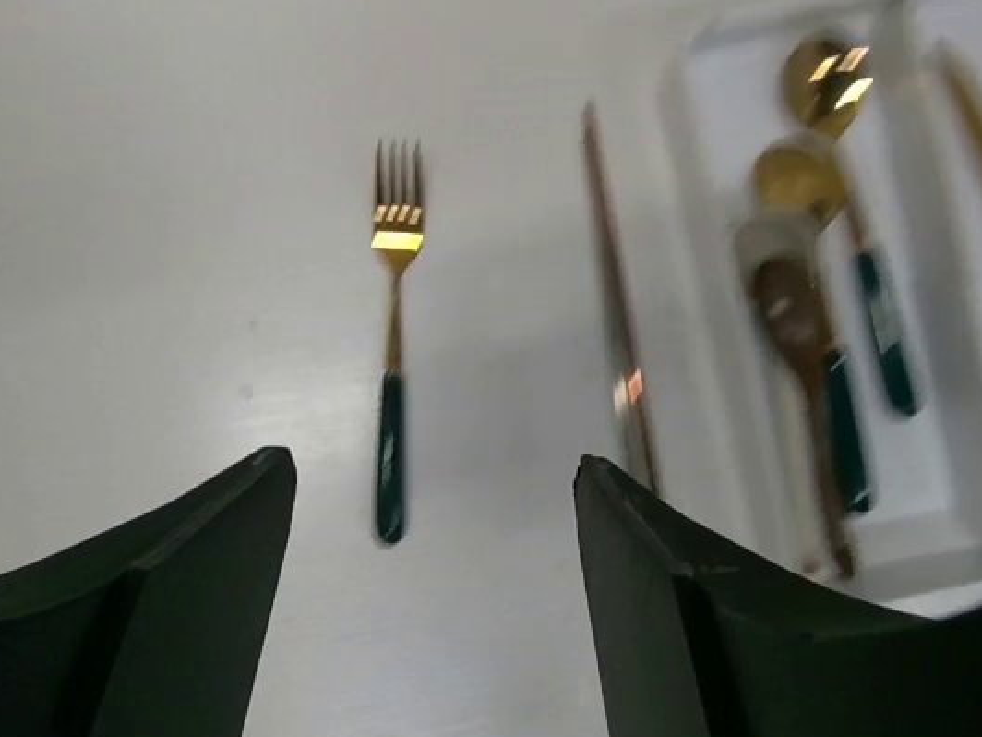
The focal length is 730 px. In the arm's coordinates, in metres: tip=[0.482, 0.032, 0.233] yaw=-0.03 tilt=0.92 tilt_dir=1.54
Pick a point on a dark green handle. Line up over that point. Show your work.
Dark green handle: at (392, 449)
Where the gripper would land: (449, 436)
Gap right in the image ≈ -0.028 m
Gap up in the image ≈ -0.007 m
Image right, in the arm's axes = (cos(yaw), sin(yaw)) = (cos(-0.03), sin(-0.03)) = (1.000, -0.030)
Image up, in the arm's axes = (-sin(yaw), cos(yaw)) = (0.030, 1.000)
Move = gap right · image right + gap up · image up = -0.028 · (1.000, -0.030) + (-0.007) · (0.030, 1.000) = (-0.028, -0.006) m
New position = tip + move = (0.482, 0.032) + (-0.028, -0.006) = (0.454, 0.026) m
Length of the move = √((-0.028)² + (-0.006)²) = 0.029 m
Lined up already (within 0.02 m)? 0.029 ≥ 0.02, so no
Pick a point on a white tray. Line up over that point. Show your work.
White tray: at (687, 95)
Where the gripper would land: (449, 436)
Gap right in the image ≈ 0.113 m
Gap up in the image ≈ 0.164 m
Image right, in the arm's axes = (cos(yaw), sin(yaw)) = (cos(-0.03), sin(-0.03)) = (1.000, -0.030)
Image up, in the arm's axes = (-sin(yaw), cos(yaw)) = (0.030, 1.000)
Move = gap right · image right + gap up · image up = 0.113 · (1.000, -0.030) + 0.164 · (0.030, 1.000) = (0.118, 0.161) m
New position = tip + move = (0.482, 0.032) + (0.118, 0.161) = (0.600, 0.193) m
Length of the move = √(0.118² + 0.161²) = 0.200 m
Lined up already (within 0.02 m)? 0.200 ≥ 0.02, so no
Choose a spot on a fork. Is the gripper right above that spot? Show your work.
Fork: at (399, 213)
Where the gripper would land: (449, 436)
Gap right in the image ≈ -0.024 m
Gap up in the image ≈ 0.107 m
Image right, in the arm's axes = (cos(yaw), sin(yaw)) = (cos(-0.03), sin(-0.03)) = (1.000, -0.030)
Image up, in the arm's axes = (-sin(yaw), cos(yaw)) = (0.030, 1.000)
Move = gap right · image right + gap up · image up = -0.024 · (1.000, -0.030) + 0.107 · (0.030, 1.000) = (-0.021, 0.108) m
New position = tip + move = (0.482, 0.032) + (-0.021, 0.108) = (0.461, 0.140) m
Length of the move = √((-0.021)² + 0.108²) = 0.110 m
Lined up (within 0.02 m)? 0.110 ≥ 0.02, so no
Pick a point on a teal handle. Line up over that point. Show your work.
Teal handle: at (851, 471)
Where the gripper would land: (449, 436)
Gap right in the image ≈ 0.193 m
Gap up in the image ≈ -0.016 m
Image right, in the arm's axes = (cos(yaw), sin(yaw)) = (cos(-0.03), sin(-0.03)) = (1.000, -0.030)
Image up, in the arm's axes = (-sin(yaw), cos(yaw)) = (0.030, 1.000)
Move = gap right · image right + gap up · image up = 0.193 · (1.000, -0.030) + (-0.016) · (0.030, 1.000) = (0.193, -0.022) m
New position = tip + move = (0.482, 0.032) + (0.193, -0.022) = (0.675, 0.010) m
Length of the move = √(0.193² + (-0.022)²) = 0.194 m
Lined up already (within 0.02 m)? 0.194 ≥ 0.02, so no
